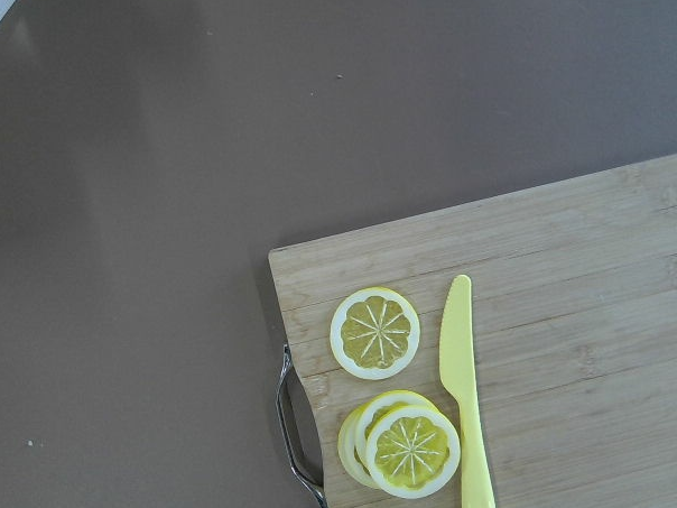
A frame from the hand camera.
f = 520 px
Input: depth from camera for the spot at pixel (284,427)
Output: Around 13.6 inches
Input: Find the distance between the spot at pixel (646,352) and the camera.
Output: Around 13.5 inches
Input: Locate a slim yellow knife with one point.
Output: (463,404)
